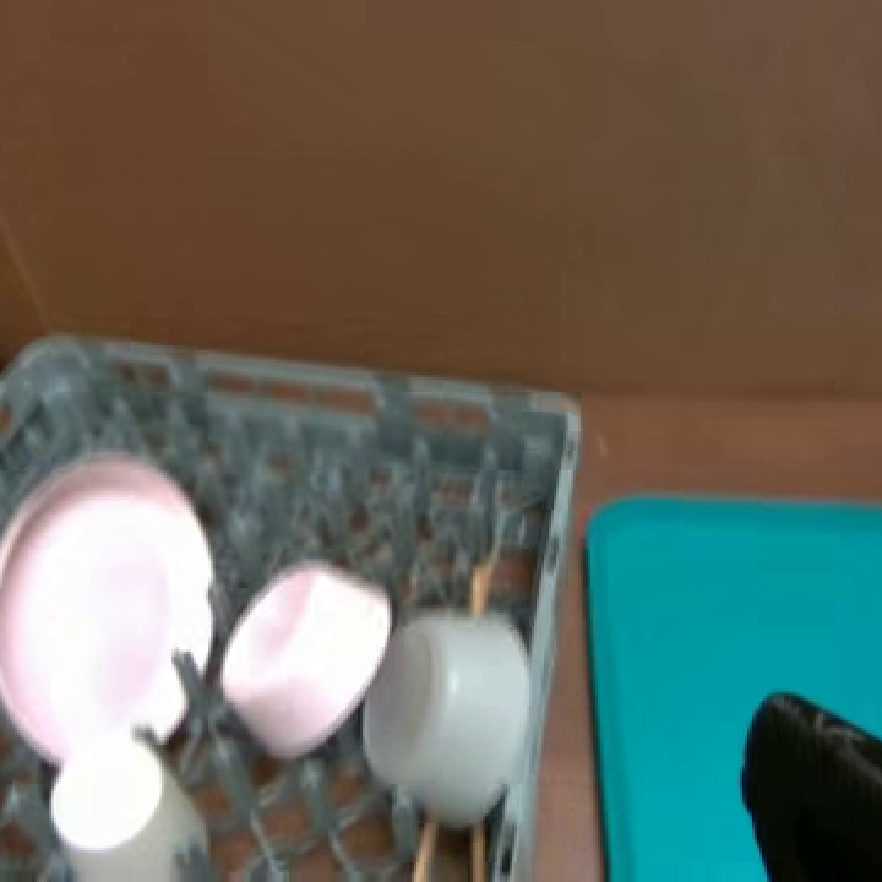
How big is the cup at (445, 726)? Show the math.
Physical size: about 11.1 cm
Endpoints: (445, 613), (445, 824)
Size in pixels = 824 - 613 = 211 px
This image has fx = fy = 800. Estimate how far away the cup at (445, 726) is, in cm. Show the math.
Depth = focal length * physical size / size in pixels = 800 * 11.1 / 211 = 42.1 cm
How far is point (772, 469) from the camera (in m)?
0.689
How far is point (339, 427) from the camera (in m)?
0.679
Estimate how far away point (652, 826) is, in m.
0.483
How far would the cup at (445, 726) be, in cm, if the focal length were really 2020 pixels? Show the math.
Depth = focal length * physical size / size in pixels = 2020 * 11.1 / 211 = 106.3 cm
